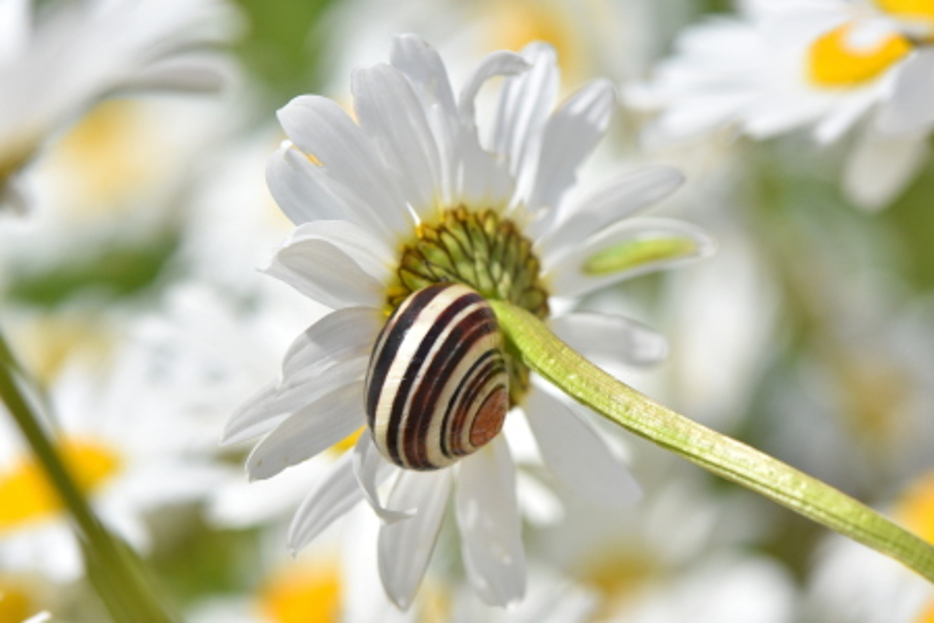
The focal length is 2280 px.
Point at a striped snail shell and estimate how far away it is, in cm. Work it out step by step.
Location: (436, 378)
Endpoints: (418, 468), (457, 285)
Apparent size = √((457 - 418)² + (468 - 285)²) = 187 px
Physical size ≈ 1.7 cm
Distance = focal length · physical size / apparent size = 2280 · 1.7 / 187 = 20.7 cm
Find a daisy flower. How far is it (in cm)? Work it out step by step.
Location: (470, 235)
Endpoints: (399, 605), (495, 52)
Apparent size = √((495 - 399)² + (605 - 52)²) = 561 px
Physical size ≈ 5.6 cm
Distance = focal length · physical size / apparent size = 2280 · 5.6 / 561 = 22.8 cm
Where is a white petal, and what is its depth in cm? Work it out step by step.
Location: (432, 102)
Endpoints: (411, 36), (453, 200)
Apparent size = √((453 - 411)² + (200 - 36)²) = 169 px
Physical size ≈ 1.6 cm
Distance = focal length · physical size / apparent size = 2280 · 1.6 / 169 = 21.6 cm
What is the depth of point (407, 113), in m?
0.219
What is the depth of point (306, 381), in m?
0.215
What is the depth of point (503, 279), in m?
0.231
